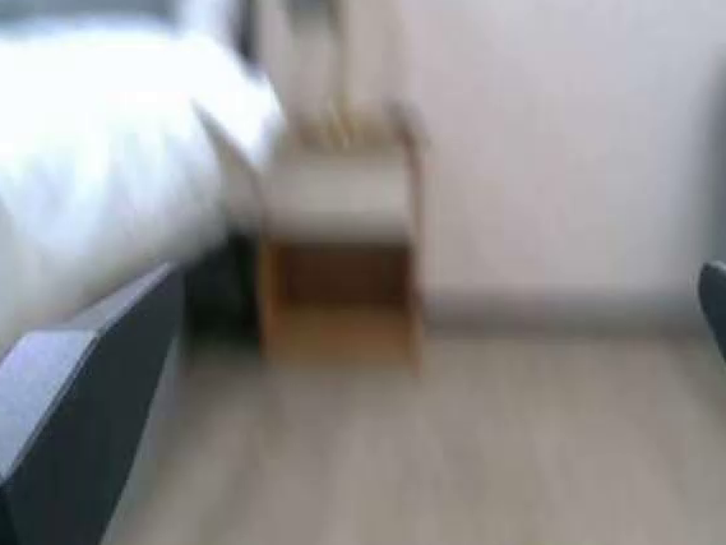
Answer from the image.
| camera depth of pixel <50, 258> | 73 centimeters |
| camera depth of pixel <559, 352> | 167 centimeters |
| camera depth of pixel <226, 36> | 169 centimeters |
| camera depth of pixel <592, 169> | 177 centimeters |
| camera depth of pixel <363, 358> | 162 centimeters |
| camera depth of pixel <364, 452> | 125 centimeters |
